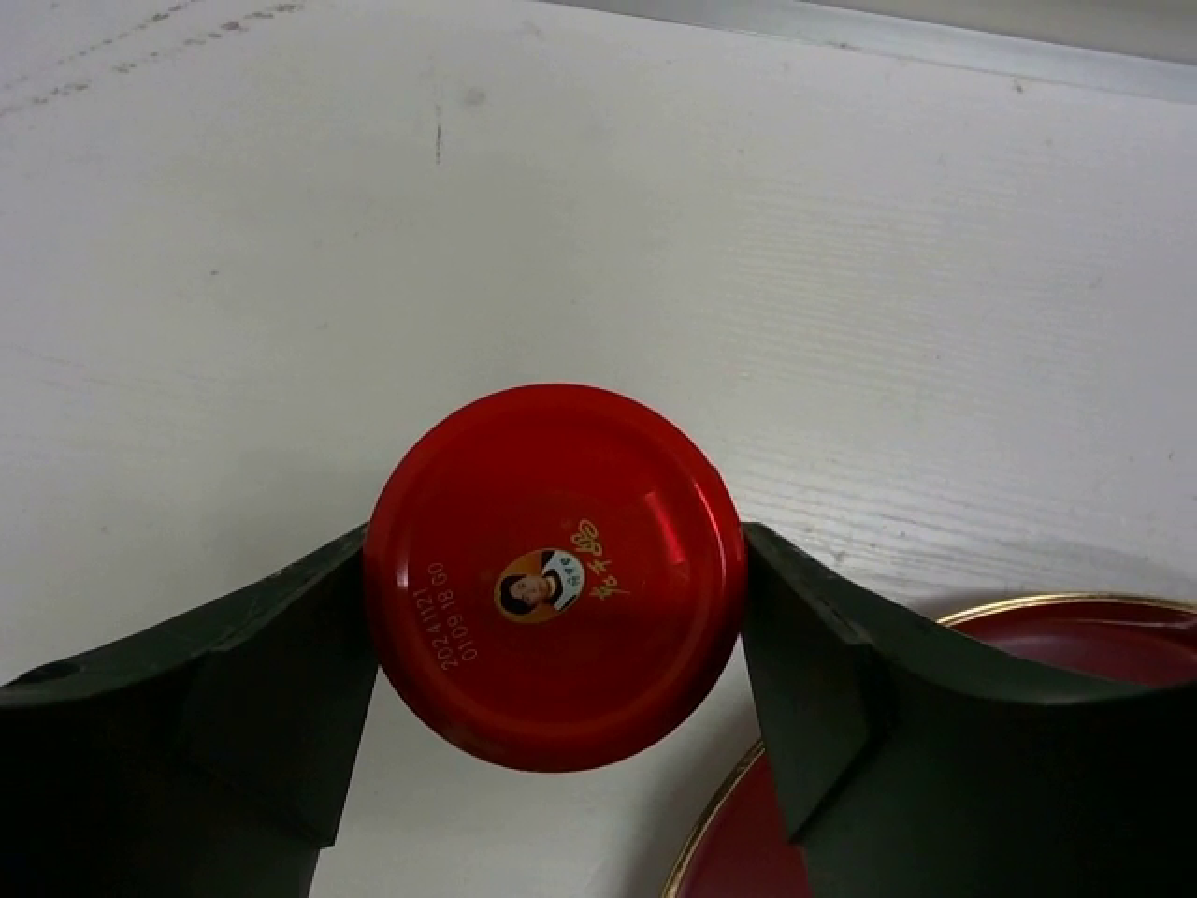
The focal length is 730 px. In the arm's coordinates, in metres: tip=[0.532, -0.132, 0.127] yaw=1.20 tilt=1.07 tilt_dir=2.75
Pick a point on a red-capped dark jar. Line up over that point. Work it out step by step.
Red-capped dark jar: at (552, 571)
Where the gripper would land: (561, 540)
Gap right in the image ≈ -0.002 m
Gap up in the image ≈ -0.007 m
Image right, in the arm's axes = (cos(yaw), sin(yaw)) = (cos(1.20), sin(1.20)) = (0.362, 0.932)
Image up, in the arm's axes = (-sin(yaw), cos(yaw)) = (-0.932, 0.362)
Move = gap right × image right + gap up × image up = -0.002 × (0.362, 0.932) + (-0.007) × (-0.932, 0.362) = (0.006, -0.004) m
New position = tip + move = (0.532, -0.132) + (0.006, -0.004) = (0.538, -0.136) m
Distance to move = √(0.006² + (-0.004)²) = 0.007 m
Lined up to begin with (within 0.02 m)? 0.007 < 0.02, so yes
